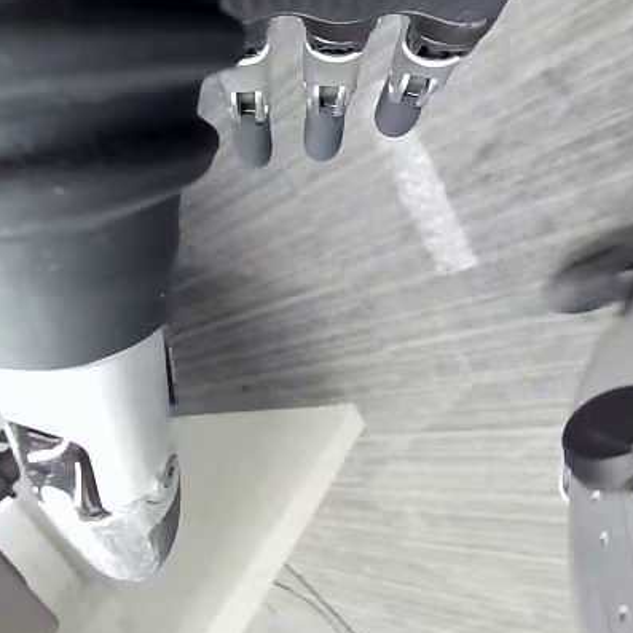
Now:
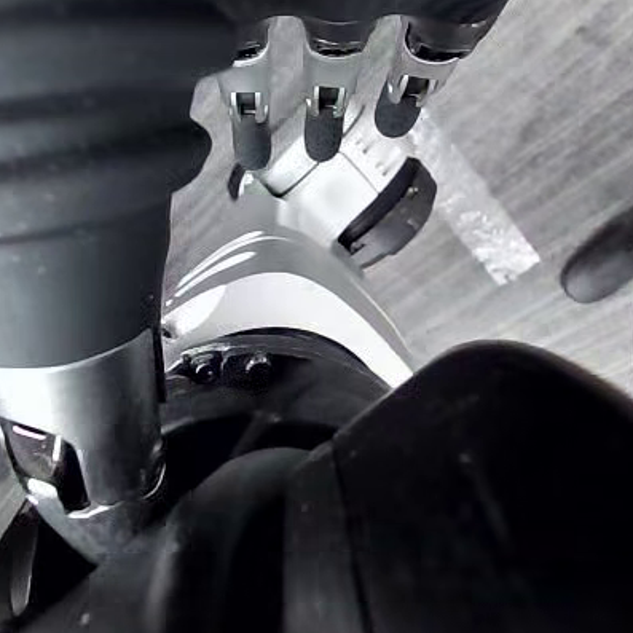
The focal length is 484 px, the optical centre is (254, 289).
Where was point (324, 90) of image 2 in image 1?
on the gripper
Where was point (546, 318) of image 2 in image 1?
[472, 313]
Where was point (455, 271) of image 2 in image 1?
[406, 253]
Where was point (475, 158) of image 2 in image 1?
[438, 162]
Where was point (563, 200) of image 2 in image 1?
[503, 219]
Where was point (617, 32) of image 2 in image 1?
[579, 84]
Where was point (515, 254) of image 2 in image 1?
[458, 253]
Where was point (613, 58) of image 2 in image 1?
[570, 106]
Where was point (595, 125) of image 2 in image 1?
[542, 162]
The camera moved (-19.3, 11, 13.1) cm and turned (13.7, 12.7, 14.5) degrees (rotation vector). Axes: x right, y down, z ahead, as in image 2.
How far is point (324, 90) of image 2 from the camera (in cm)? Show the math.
Same point in image 1: it moves with the camera, so can't triangulate
Depth ≈ 16.2 cm
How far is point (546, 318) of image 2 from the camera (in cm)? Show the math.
Same point in image 1: (472, 313)
Lens distortion: small
Corrected for the turn = (472, 313) rotated by (-13.7, -12.7, -14.5) degrees = (371, 385)
Shift in x = 371 - 546 = -175 px
Pixels from centre = 371 - 254 = 117 px
Depth = (focal length * move right - pixels from centre * move ahead) / shift = (484 * (-19.3) - 117 * 13.1) / (-175) = (-9341.2 - 1532.7) / (-175) = -10873.9 / (-175) = 62.1 cm
